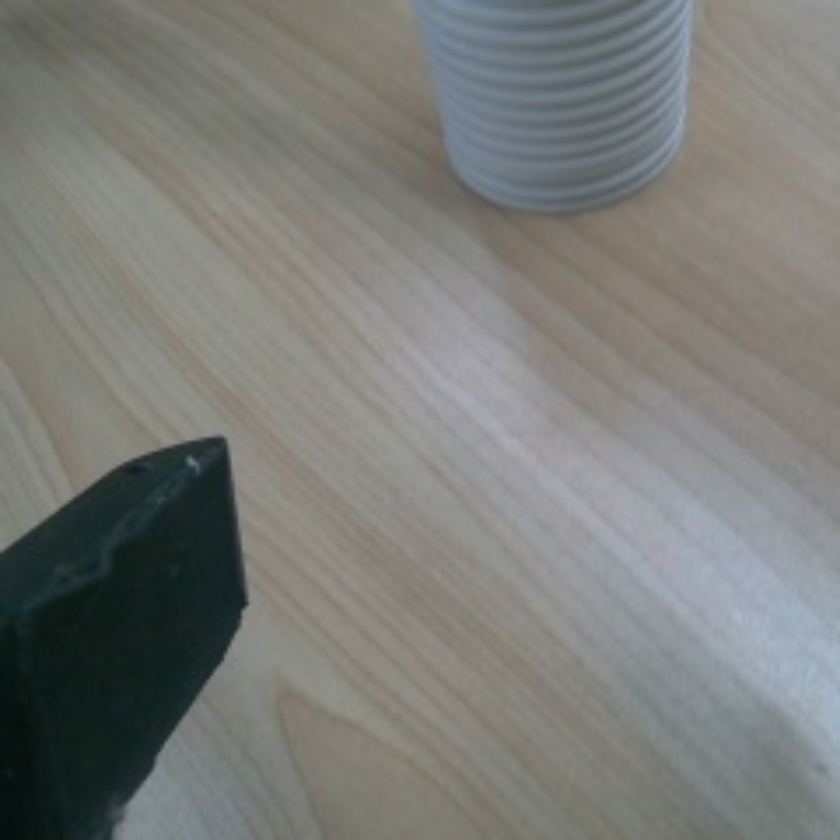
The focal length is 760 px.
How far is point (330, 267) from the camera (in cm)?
21.7
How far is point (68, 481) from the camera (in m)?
0.19
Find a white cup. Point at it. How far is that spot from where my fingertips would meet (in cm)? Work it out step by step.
Where the fingertips would meet: at (594, 463), depth: about 11.2 cm
White cup: at (558, 71), depth: about 17.8 cm
Forward = object depth - fingertip depth = 17.8 - 11.2 = 6.6 cm
Right of the fingertips: about -0.3 cm
Down from the fingertips: about -8.8 cm
Distance = sqrt(forward^2 + right^2 + down^2) = sqrt(6.6^2 + (-0.3)^2 + (-8.8)^2) = 11.0 cm
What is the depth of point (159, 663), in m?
0.07
